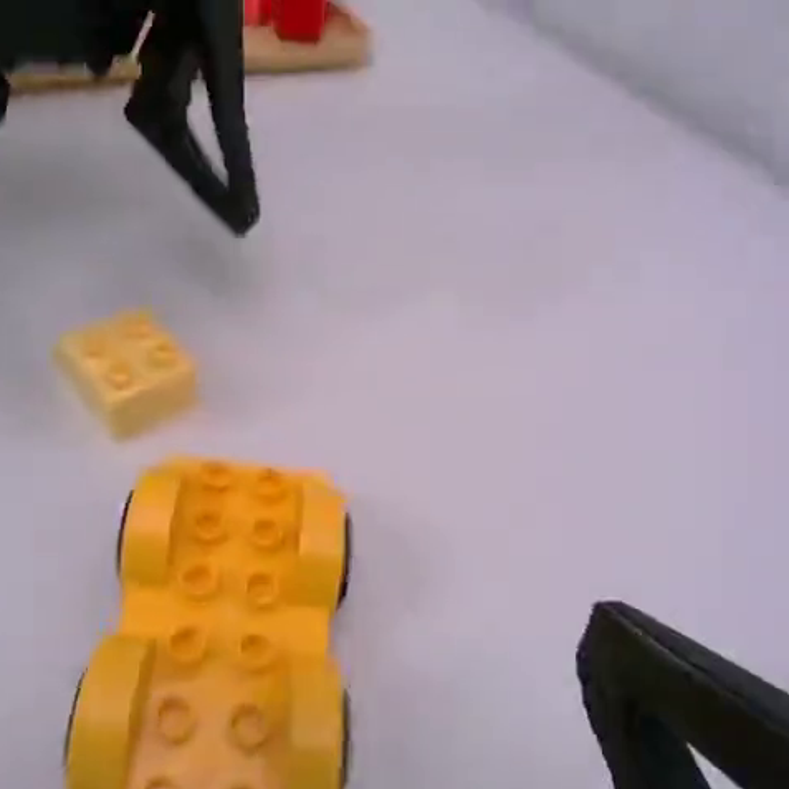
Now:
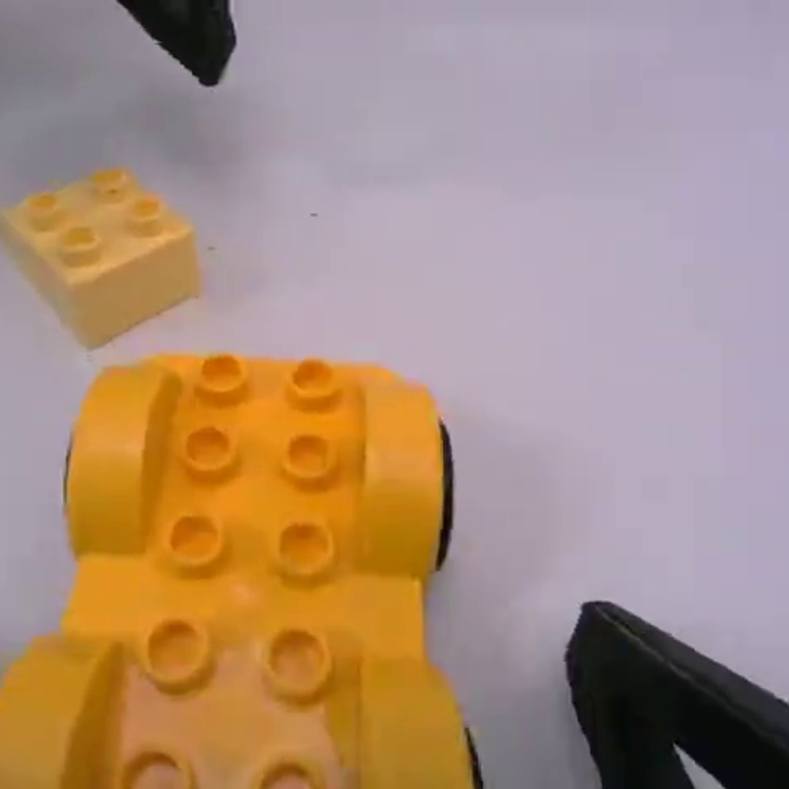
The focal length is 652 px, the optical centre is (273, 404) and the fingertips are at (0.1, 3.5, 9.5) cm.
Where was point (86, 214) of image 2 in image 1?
[122, 348]
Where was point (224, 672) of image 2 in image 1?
[213, 657]
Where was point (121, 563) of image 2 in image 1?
[154, 591]
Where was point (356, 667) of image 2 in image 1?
[287, 658]
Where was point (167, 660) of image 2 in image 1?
[181, 650]
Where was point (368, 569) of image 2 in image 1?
[297, 603]
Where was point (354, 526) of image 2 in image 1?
[290, 577]
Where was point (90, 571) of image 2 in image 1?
[135, 596]
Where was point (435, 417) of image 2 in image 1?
[342, 511]
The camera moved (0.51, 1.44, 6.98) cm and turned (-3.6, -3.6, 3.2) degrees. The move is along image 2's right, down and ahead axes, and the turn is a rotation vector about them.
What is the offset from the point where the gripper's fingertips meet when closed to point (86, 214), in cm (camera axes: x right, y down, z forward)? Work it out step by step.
Match in image 1: (122, 348)
Lens distortion: small
Without the rotation = (122, 348) rotated by (3.6, 3.6, -3.2) degrees = (160, 315)
Disparity in y = 315 − 214 = 101 px
Pixels from centre = 315 − 404 = -89 px
Depth = (focal length × move down − pixels from centre × move ahead) ÷ disparity = (652 × 1.44 − (-89) × 6.98) ÷ 101 = (938.88 − (-621.22)) ÷ 101 = 1560.1 ÷ 101 = 15.4 cm
Right of the camera = (x − centre x) × depth ÷ focal length = (86 − 273) × 15.4 ÷ 652 = -4.4 cm
Down from the camera = (y − centre y) × depth ÷ focal length = (214 − 404) × 15.4 ÷ 652 = -4.5 cm
From the fingertips = (right, down, depth) − fingertips = (-4.4, -4.5, 15.4) − (0.1, 3.5, 9.5) = (-4.5, -8.0, 5.9) cm
Between the fingers? no
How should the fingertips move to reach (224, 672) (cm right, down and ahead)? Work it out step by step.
Match in image 1: (213, 657)
Lens distortion: small
Without the rotation = (213, 657) rotated by (3.6, 3.6, -3.2) degrees = (268, 612)
Disparity in y = 612 − 672 = -60 px
Pixels from centre = 612 − 404 = 208 px
Depth = (focal length × move down − pixels from centre × move ahead) ÷ disparity = (652 × 1.44 − 208 × 6.98) ÷ (-60) = (938.88 − 1451.84) ÷ (-60) = -512.96 ÷ (-60) = 8.5 cm
Right of the camera = (x − centre x) × depth ÷ focal length = (224 − 273) × 8.5 ÷ 652 = -0.6 cm
Down from the camera = (y − centre y) × depth ÷ focal length = (672 − 404) × 8.5 ÷ 652 = 3.5 cm
From the fingertips = (right, down, depth) − fingertips = (-0.6, 3.5, 8.5) − (0.1, 3.5, 9.5) = (-0.7, 0.0, -1.0) cm
Between the fingers? yes
